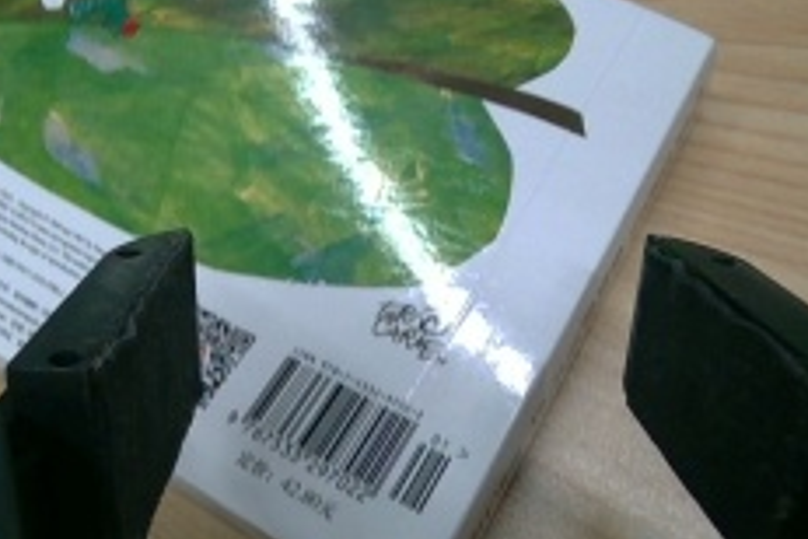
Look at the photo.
Give an estimate of the overall length of the barcode near (344, 432). Roughly is fine.
Answer: 2 centimeters.
What distance separates the book from the camera? Roughly is fine.
Answer: 16 centimeters.
